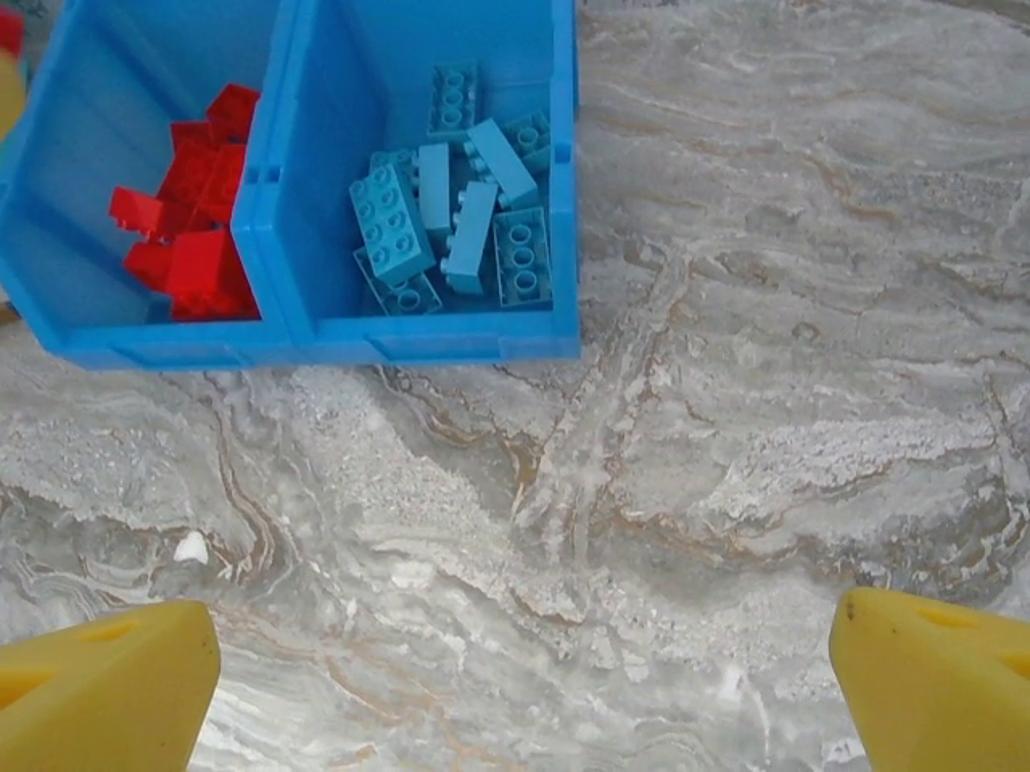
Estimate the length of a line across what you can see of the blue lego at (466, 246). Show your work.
True span ≈ 6.8 cm
Endpoints: (461, 292), (475, 182)
Apparent span = √((475 − 461)² + (292 − 182)²) = 111 px
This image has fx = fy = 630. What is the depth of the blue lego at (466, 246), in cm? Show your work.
Distance = focal length × true span / apparent span = 630 × 6.8 / 111 = 38.6 cm
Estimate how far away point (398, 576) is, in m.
0.342
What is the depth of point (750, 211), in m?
0.392
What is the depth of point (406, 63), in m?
0.429
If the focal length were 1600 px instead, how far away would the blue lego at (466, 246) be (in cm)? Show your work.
Distance = focal length × true span / apparent span = 1600 × 6.8 / 111 = 98.0 cm
